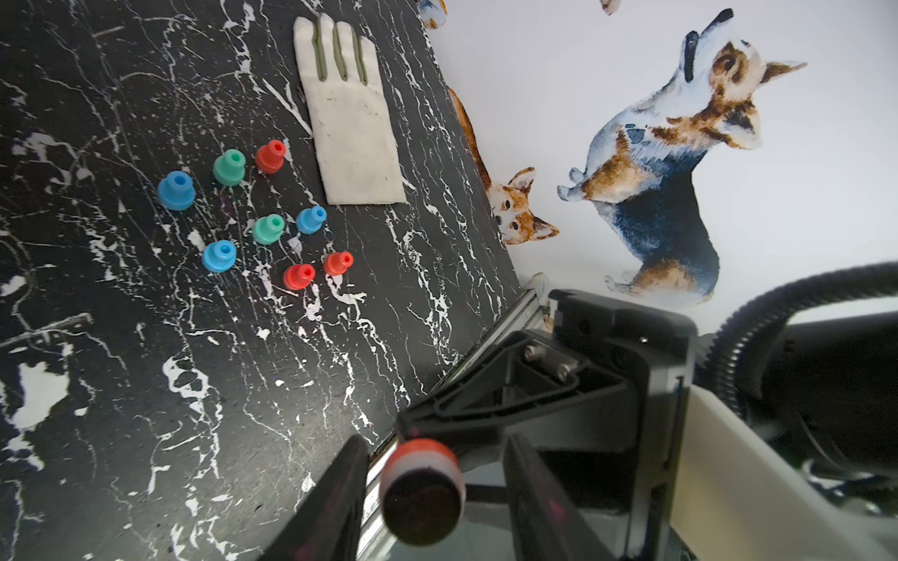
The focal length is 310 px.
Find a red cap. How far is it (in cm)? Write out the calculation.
Location: (269, 156)
Opposite edges: (265, 173), (276, 139)
Span in pixels = √((276 − 265)² + (173 − 139)²) = 36 px
True span ≈ 3.6 cm
Distance from the camera = focal length × true span ÷ span in pixels = 310 × 3.6 ÷ 36 = 31.0 cm
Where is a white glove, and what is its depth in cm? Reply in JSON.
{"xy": [357, 154], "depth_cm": 43.5}
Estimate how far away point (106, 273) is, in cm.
25.2
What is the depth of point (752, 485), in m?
0.097
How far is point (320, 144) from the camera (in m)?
0.400
